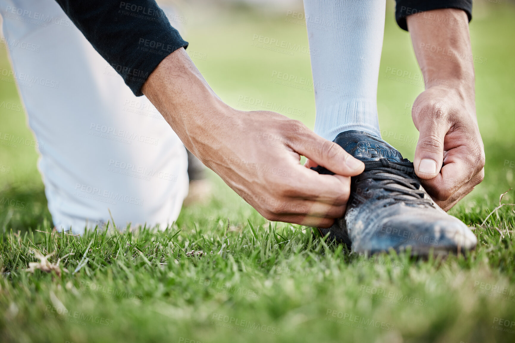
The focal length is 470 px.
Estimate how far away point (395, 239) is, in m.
0.459
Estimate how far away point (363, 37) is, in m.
0.621
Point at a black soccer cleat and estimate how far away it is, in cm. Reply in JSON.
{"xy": [393, 205], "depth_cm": 49.6}
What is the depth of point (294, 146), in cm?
50.5
